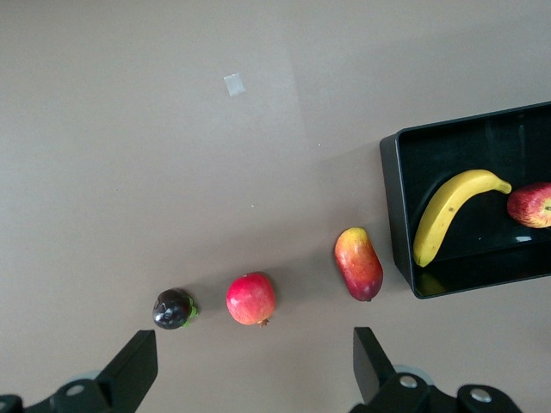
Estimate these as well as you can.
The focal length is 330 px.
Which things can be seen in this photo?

There is a banana and a red apple in a black tray, with a mango, a pomegranate and a small eggplant on a pale surface beside two dark gripper fingers.

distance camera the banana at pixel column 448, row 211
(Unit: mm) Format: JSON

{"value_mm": 512}

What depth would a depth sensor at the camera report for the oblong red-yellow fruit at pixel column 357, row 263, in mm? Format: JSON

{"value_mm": 512}

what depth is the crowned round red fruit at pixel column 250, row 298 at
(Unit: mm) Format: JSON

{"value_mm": 504}

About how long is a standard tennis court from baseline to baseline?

A standard tennis court is about 23.8 metres (78 feet) long.

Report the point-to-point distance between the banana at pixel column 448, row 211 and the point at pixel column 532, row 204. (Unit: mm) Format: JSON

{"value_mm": 121}

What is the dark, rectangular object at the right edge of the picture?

A black tray

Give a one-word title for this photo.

Produce

